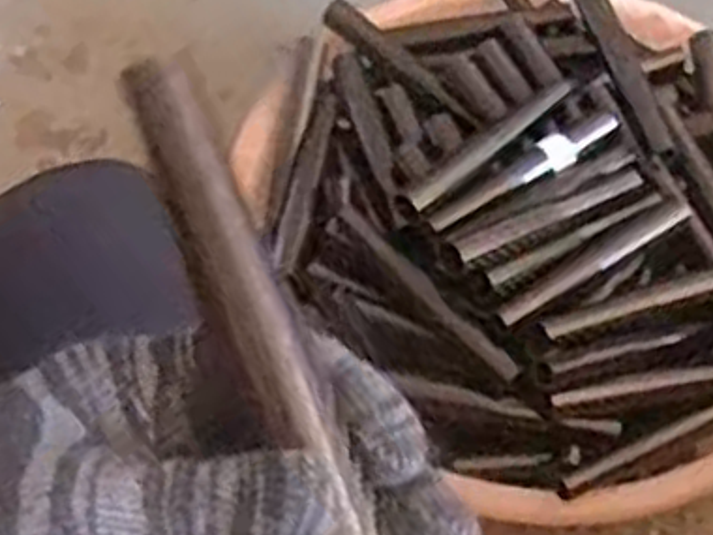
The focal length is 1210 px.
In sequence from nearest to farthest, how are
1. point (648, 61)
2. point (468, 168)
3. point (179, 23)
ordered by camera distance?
point (468, 168) < point (648, 61) < point (179, 23)

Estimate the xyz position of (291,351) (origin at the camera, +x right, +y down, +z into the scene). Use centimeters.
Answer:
(-1.4, 1.8, 25.9)

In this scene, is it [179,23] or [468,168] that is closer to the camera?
[468,168]

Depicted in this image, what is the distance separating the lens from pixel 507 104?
78.5 cm

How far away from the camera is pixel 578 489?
2.241 ft

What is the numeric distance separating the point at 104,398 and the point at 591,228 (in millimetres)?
495

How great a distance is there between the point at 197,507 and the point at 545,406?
0.451m

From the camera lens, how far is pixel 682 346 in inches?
28.45

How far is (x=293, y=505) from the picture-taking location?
0.242 metres

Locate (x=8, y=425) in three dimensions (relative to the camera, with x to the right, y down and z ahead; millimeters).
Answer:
(-73, 33, 258)

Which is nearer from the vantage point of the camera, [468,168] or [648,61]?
[468,168]

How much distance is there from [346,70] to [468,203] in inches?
6.41

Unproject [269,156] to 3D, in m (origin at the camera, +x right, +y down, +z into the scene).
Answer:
(-0.057, -0.073, 0.799)

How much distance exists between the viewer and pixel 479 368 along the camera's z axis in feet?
2.256

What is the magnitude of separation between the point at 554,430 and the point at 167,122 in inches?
19.27

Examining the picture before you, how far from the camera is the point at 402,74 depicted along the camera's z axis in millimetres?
832

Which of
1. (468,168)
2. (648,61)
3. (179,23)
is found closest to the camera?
(468,168)

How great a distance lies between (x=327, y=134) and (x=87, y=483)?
57.5 centimetres

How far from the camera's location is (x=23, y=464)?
251 millimetres

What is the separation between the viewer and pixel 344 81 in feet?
2.716

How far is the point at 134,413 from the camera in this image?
0.268 m

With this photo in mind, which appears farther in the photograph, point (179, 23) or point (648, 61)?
point (179, 23)

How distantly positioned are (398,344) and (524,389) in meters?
0.085
